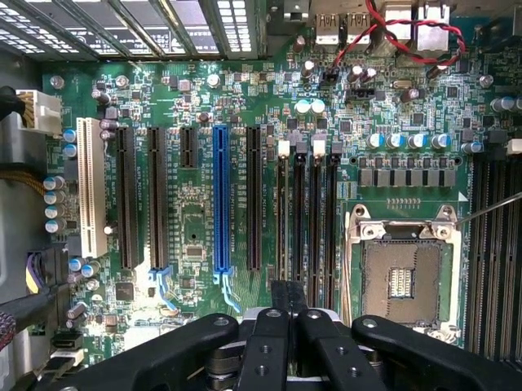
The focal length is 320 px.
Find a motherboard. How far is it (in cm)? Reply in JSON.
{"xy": [222, 179], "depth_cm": 20.0}
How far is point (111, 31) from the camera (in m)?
0.198
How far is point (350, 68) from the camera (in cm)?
19.7
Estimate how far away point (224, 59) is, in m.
0.199
